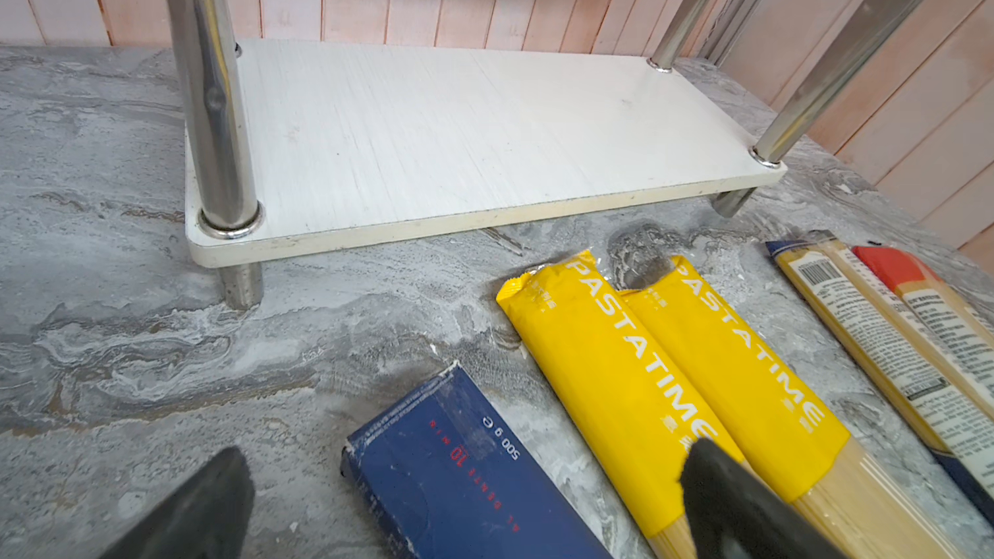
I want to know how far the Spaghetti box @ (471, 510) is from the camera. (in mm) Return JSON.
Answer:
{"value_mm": 190}
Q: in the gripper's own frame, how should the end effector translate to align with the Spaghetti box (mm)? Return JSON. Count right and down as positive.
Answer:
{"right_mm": 4, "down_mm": 103}
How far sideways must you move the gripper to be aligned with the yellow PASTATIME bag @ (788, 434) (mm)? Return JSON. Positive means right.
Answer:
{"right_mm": 203}
